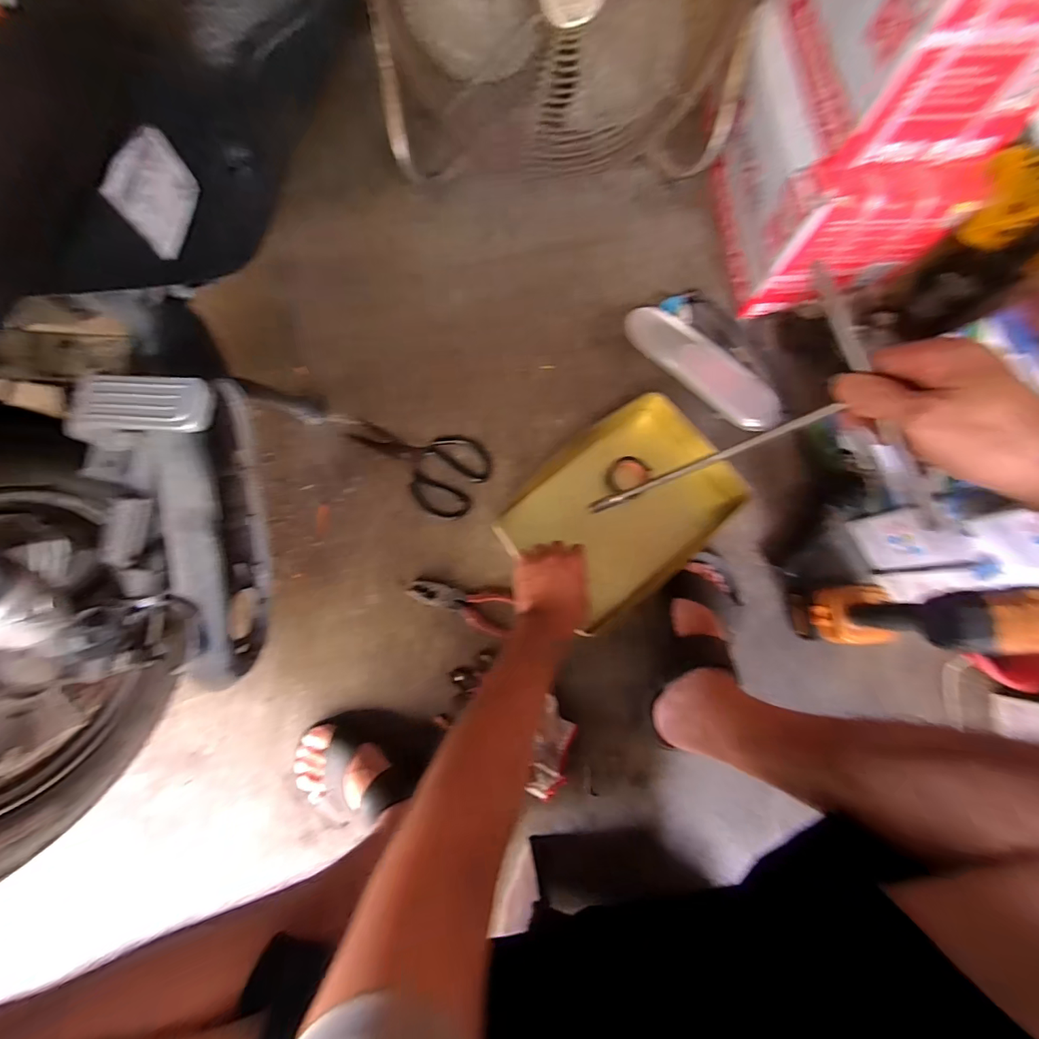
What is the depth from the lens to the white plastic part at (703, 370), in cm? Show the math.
Edge pixels: (638, 306), (782, 421)
Actual span parallel to the image plane: about 28.2 cm
Span in the image = sqrt((782 - 638)^2 + (421 - 306)^2) = 184 px
Focal length: about 440 px
Distance from the camera = focal length * actual span / span in the image = 440 * 28.2 / 184 = 67.4 cm
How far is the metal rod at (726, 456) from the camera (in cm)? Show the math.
Edge pixels: (591, 509), (840, 406)
Actual span parallel to the image plane: about 26.2 cm
Span in the image = sqrt((840 - 591)^2 + (509 - 406)^2) = 269 px
Distance from the camera = focal length * actual span / span in the image = 440 * 26.2 / 269 = 42.9 cm
